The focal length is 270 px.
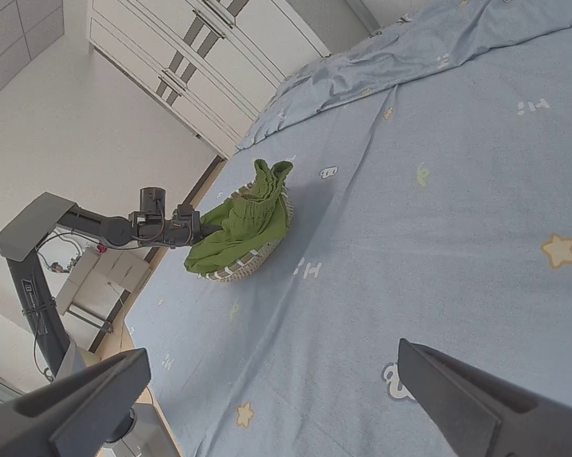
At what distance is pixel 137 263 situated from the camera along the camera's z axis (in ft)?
9.736

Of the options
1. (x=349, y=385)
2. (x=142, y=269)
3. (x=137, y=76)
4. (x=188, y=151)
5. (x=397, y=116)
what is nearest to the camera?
(x=349, y=385)

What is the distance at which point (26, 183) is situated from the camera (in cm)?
234.2

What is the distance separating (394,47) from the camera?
1.944ft

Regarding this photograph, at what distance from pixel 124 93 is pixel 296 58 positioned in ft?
9.479

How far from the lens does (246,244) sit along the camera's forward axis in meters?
0.451

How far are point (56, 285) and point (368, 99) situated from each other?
3.699 meters

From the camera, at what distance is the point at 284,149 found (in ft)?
2.845

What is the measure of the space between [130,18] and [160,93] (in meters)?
0.726

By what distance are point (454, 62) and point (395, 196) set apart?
0.367m

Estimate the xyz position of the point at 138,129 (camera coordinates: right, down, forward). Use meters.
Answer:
(-1.920, -1.294, 3.092)

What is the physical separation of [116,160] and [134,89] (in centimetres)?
101.1

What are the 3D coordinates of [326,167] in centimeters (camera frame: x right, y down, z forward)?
(9.2, -13.7, 60.4)

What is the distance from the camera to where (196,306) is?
2.067ft

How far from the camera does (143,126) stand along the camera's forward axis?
312.8cm

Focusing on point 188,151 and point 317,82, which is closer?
point 317,82

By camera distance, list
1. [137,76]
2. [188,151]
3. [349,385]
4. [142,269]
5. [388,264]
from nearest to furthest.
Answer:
[349,385] < [388,264] < [137,76] < [142,269] < [188,151]

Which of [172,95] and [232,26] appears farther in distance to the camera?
[172,95]

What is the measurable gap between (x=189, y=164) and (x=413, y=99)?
3444mm

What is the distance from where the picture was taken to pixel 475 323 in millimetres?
227

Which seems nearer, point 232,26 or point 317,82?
point 317,82

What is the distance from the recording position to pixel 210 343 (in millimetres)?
498

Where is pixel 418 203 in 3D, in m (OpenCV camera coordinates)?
(0.189, -0.034, 0.364)
